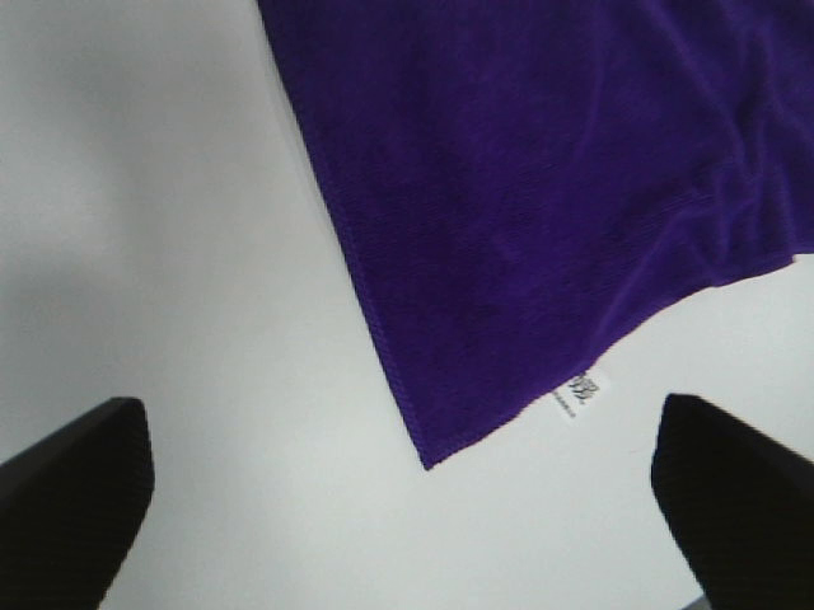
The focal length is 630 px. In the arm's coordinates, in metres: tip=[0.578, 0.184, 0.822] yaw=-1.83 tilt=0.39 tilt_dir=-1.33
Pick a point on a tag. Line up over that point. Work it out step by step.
Tag: pixel (579, 393)
Spot straight below the gripper: (297, 316)
Error right in the image ≈ 0.119 m
Error up in the image ≈ -0.041 m
Image right, in the arm's axes = (cos(yaw), sin(yaw)) = (cos(-1.83), sin(-1.83)) = (-0.256, -0.967)
Image up, in the arm's axes = (-sin(yaw), cos(yaw)) = (0.967, -0.256)
Move = error right × image right + error up × image up = 0.119 × (-0.256, -0.967) + (-0.041) × (0.967, -0.256) = (-0.070, -0.105) m
Target = tip + move = (0.578, 0.184) + (-0.070, -0.105) = (0.508, 0.079) m
Length of the move = √((-0.070)² + (-0.105)²) = 0.126 m
Lined up to begin with (within 0.02 m)? 0.126 ≥ 0.02, so no
